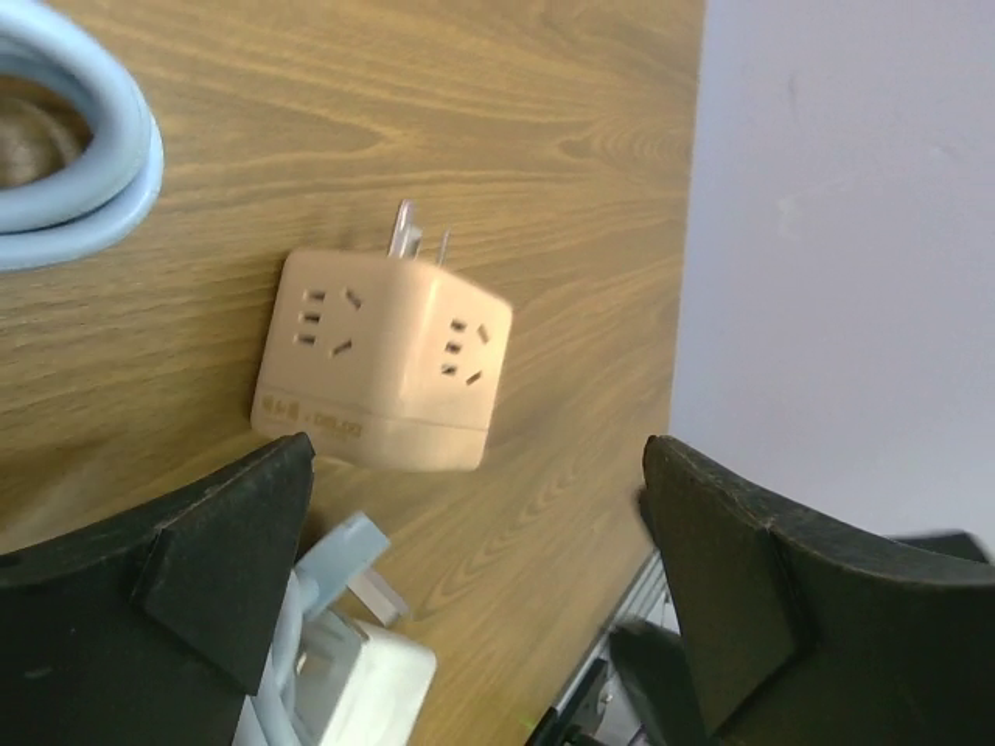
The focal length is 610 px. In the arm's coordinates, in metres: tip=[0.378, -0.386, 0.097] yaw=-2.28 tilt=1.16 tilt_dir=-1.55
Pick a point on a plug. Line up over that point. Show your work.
Plug: pixel (384, 345)
Where the gripper would land: (402, 433)
Offset right in the picture ≈ 0.002 m
Offset up in the picture ≈ 0.023 m
Picture right, in the arm's axes = (cos(yaw), sin(yaw)) = (cos(-2.28), sin(-2.28)) = (-0.651, -0.759)
Picture up, in the arm's axes = (-sin(yaw), cos(yaw)) = (0.759, -0.651)
Move = offset right · picture right + offset up · picture up = 0.002 · (-0.651, -0.759) + 0.023 · (0.759, -0.651) = (0.016, -0.016) m
Target = tip + move = (0.378, -0.386) + (0.016, -0.016) = (0.394, -0.402) m
Length of the move = √(0.016² + (-0.016)²) = 0.023 m
Lined up before moving (within 0.02 m)? 0.023 ≥ 0.02, so no
